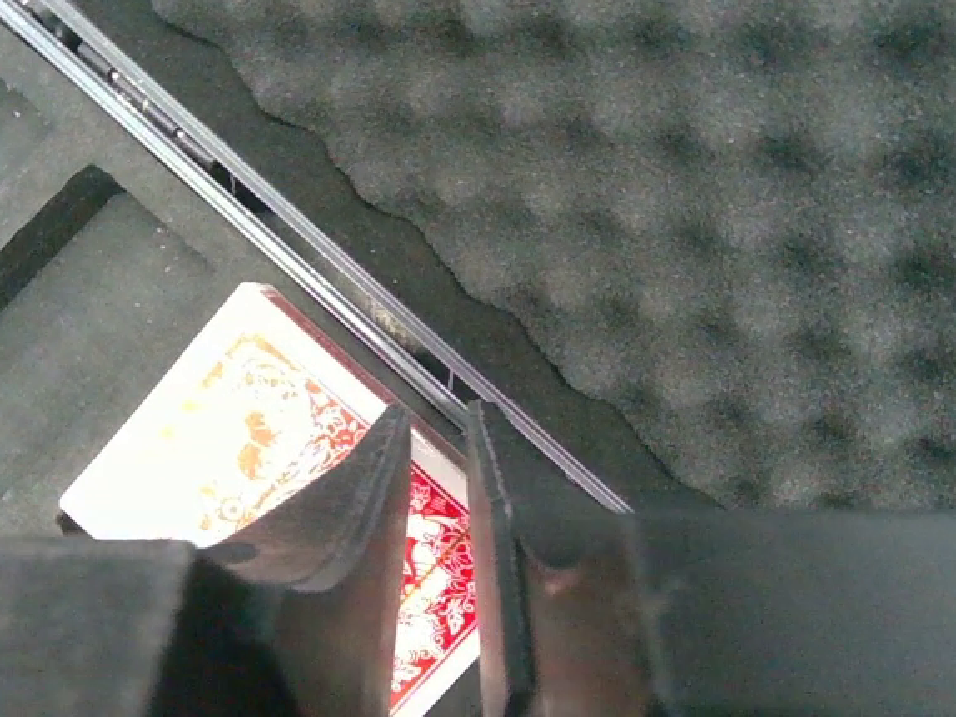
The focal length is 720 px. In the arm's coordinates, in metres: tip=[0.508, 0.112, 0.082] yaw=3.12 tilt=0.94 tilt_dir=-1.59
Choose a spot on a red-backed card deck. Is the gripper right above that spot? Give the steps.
Red-backed card deck: at (260, 407)
Going straight down, the gripper lands at: (437, 412)
Error right in the image ≈ -0.037 m
Error up in the image ≈ 0.002 m
Image right, in the arm's axes = (cos(yaw), sin(yaw)) = (cos(3.12), sin(3.12)) = (-1.000, 0.022)
Image up, in the arm's axes = (-sin(yaw), cos(yaw)) = (-0.022, -1.000)
Move = error right × image right + error up × image up = -0.037 × (-1.000, 0.022) + 0.002 × (-0.022, -1.000) = (0.037, -0.003) m
Target = tip + move = (0.508, 0.112) + (0.037, -0.003) = (0.545, 0.109) m
Length of the move = √(0.037² + (-0.003)²) = 0.037 m
Lined up (within 0.02 m)? 0.037 ≥ 0.02, so no
